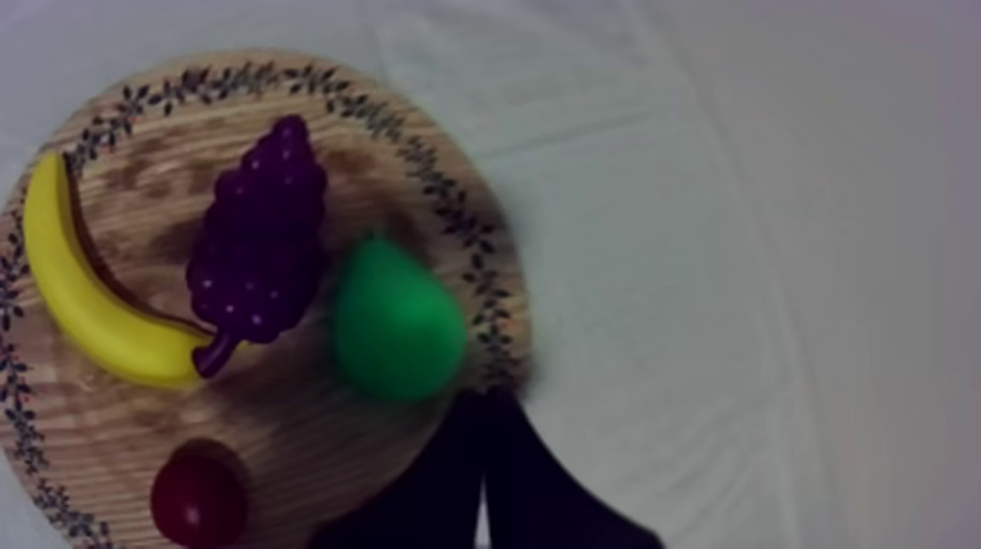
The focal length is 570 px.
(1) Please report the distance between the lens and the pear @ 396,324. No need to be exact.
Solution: 9 in.
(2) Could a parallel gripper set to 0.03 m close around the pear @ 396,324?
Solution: No.
